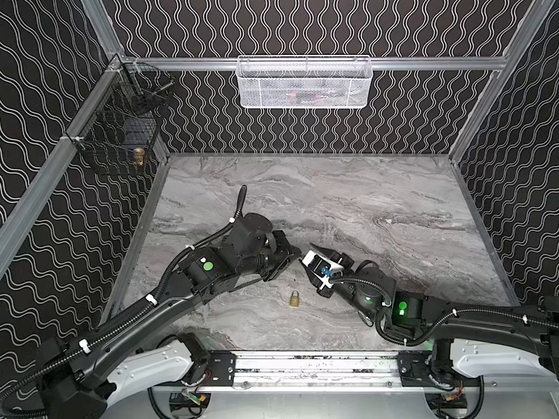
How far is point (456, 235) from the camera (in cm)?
99.9
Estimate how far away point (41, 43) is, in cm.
65.4
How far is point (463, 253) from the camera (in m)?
0.96
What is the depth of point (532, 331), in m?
0.45
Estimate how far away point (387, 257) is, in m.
0.95
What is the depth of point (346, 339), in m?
0.81
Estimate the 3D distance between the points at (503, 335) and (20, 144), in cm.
92.7
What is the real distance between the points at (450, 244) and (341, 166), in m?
0.46
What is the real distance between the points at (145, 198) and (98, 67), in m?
0.46
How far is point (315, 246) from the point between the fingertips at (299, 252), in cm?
4.7
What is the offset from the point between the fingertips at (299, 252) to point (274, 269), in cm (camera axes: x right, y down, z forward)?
-5.5, 1.7, -8.5
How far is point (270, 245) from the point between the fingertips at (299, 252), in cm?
10.9
